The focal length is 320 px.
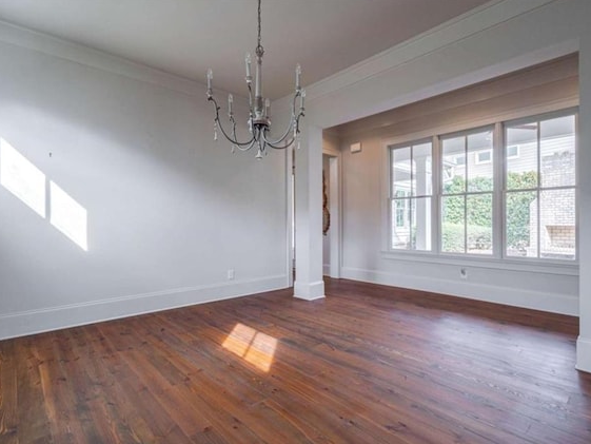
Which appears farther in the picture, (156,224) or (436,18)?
(156,224)

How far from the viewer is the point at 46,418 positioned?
174 cm

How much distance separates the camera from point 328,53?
345 centimetres

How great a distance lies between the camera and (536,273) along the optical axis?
394 centimetres

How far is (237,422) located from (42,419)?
3.57 ft

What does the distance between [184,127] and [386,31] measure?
260cm

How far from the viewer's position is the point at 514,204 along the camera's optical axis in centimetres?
418

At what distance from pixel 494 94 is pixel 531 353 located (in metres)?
3.26

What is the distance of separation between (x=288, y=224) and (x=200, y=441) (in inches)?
151

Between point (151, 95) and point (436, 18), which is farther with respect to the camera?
point (151, 95)

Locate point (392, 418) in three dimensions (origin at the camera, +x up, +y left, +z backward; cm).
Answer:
(-108, -53, -176)

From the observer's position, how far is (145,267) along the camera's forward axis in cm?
375

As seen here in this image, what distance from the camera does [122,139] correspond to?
3.58 m

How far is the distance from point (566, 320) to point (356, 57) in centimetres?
366

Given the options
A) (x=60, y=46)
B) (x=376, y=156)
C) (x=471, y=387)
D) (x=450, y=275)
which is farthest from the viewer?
(x=376, y=156)

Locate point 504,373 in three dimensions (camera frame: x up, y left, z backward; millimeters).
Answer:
(-1079, -1480, -2290)

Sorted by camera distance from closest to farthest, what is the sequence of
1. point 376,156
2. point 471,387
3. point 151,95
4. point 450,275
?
point 471,387
point 151,95
point 450,275
point 376,156

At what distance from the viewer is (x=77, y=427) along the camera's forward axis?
166 cm

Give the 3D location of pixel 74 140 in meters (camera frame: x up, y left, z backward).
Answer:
(0.85, 2.31, -3.26)

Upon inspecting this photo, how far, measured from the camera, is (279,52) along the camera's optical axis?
340 cm

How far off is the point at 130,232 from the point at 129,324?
3.35 ft

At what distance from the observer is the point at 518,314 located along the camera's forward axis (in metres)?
3.70

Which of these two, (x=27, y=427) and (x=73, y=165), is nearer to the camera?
(x=27, y=427)
